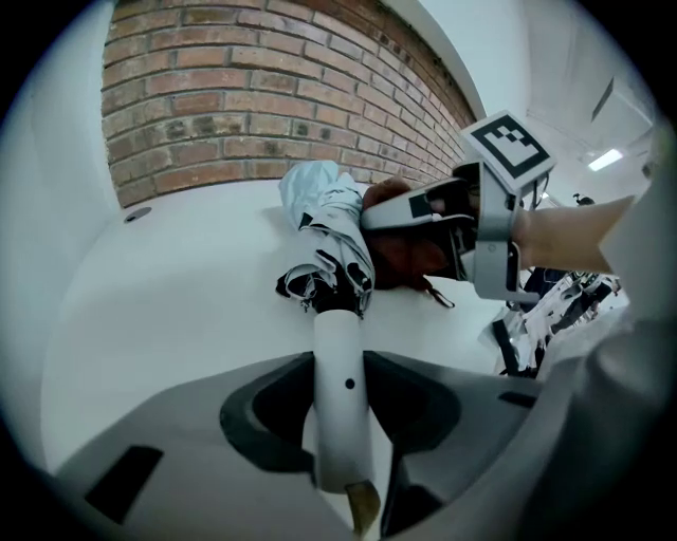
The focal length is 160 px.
Work out how far the white handle @ (342, 381) is from the camera's viewpoint. Answer in inches. Return JSON.
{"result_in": 3.3}

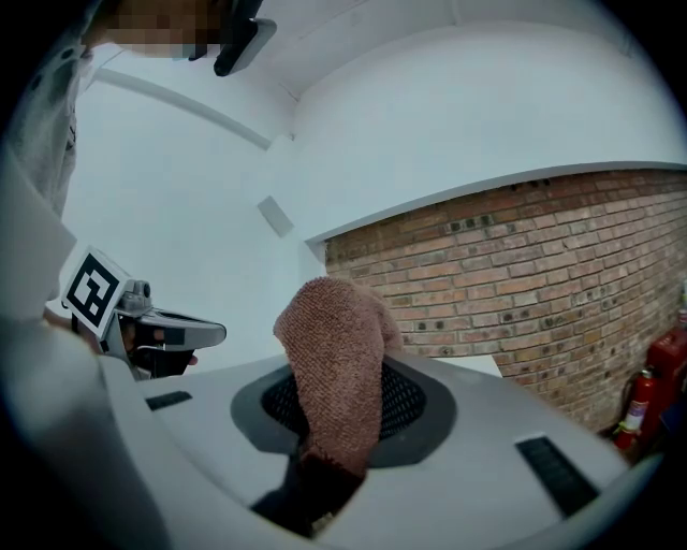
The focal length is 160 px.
Work out how far the cloth @ (338, 360) is from the camera's viewpoint. Answer in inches. Return JSON.
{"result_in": 2.6}

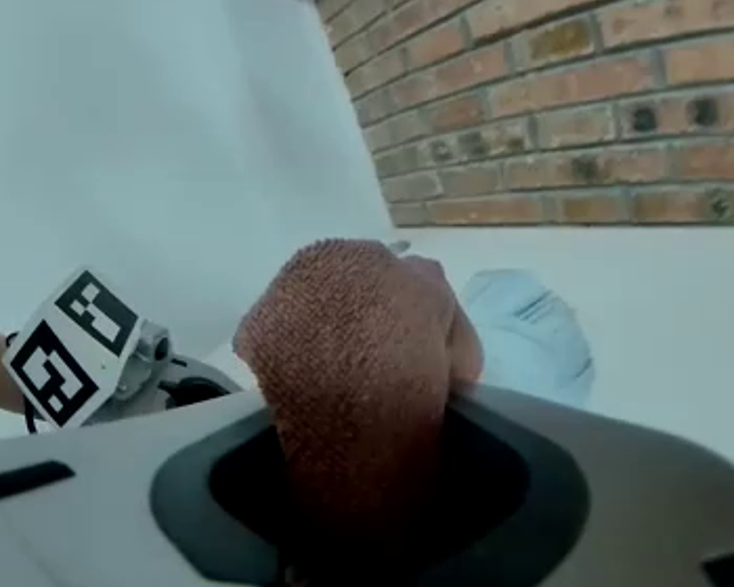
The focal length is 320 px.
Work out how far the spot at (487, 193) is from the camera's viewpoint. Answer in inches. Return JSON.
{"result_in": 20.1}

